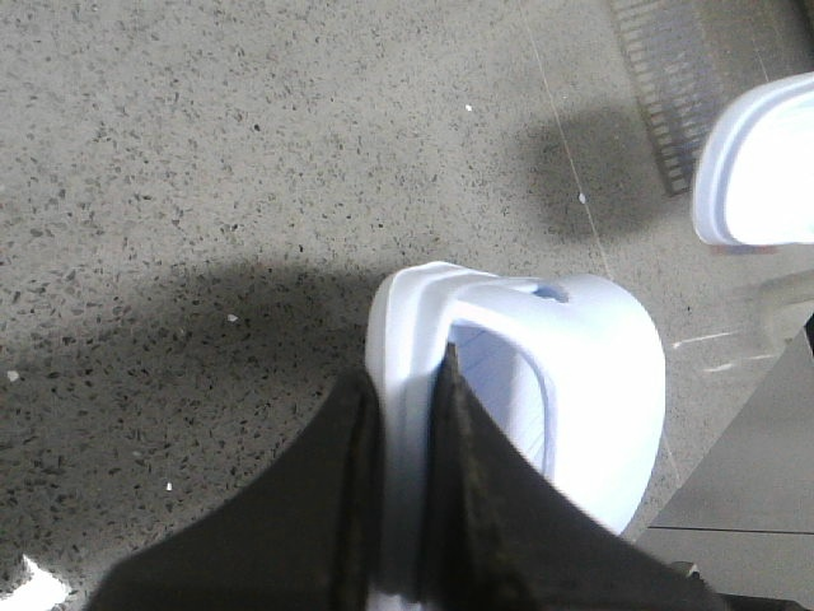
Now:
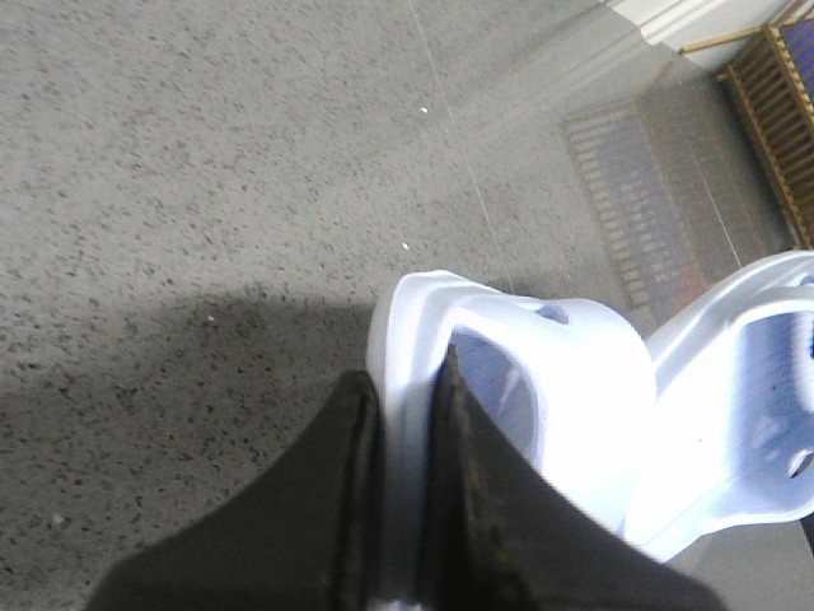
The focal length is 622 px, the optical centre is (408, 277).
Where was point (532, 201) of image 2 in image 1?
[589, 68]
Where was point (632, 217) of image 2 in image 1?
[687, 90]
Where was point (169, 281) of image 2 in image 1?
[257, 127]
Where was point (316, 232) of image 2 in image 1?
[384, 88]
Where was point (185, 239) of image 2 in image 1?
[267, 87]
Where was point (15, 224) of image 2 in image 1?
[117, 63]
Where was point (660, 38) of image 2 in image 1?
out of view
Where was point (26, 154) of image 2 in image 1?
out of view
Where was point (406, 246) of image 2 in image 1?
[469, 107]
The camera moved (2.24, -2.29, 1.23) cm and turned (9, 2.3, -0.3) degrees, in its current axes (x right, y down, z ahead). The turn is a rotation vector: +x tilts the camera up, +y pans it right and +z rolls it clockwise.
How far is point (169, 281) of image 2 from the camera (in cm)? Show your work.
In image 1: (257, 127)
Lens distortion: small
Without the rotation = (257, 127) rotated by (-9, -2.3, 0.3) degrees = (235, 226)
Disparity in x = 235 - 169 = 66 px
Pixels from centre = 235 - 408 = -173 px
Depth = (focal length * move right - pixels from centre * move ahead) / disparity = (622 * 2.24 - (-173) * 1.23) / 66 = (1393.28 - (-212.79)) / 66 = 1606.07 / 66 = 24.3 cm
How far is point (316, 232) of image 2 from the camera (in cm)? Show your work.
In image 1: (384, 88)
Lens distortion: small
Without the rotation = (384, 88) rotated by (-9, -2.3, 0.3) degrees = (361, 190)
Disparity in x = 361 - 316 = 45 px
Pixels from centre = 361 - 408 = -47 px
Depth = (focal length * move right - pixels from centre * move ahead) / disparity = (622 * 2.24 - (-47) * 1.23) / 45 = (1393.28 - (-57.81)) / 45 = 1451.09 / 45 = 32.2 cm
